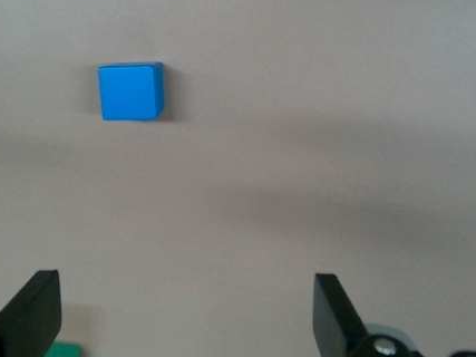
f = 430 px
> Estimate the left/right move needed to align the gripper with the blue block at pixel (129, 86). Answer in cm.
left 6.7 cm
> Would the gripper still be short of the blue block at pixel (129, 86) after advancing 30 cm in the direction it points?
no
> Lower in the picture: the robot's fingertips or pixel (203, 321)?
pixel (203, 321)
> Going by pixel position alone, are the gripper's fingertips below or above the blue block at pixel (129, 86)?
below
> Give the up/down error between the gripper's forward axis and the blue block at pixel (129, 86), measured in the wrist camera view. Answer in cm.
up 6.9 cm
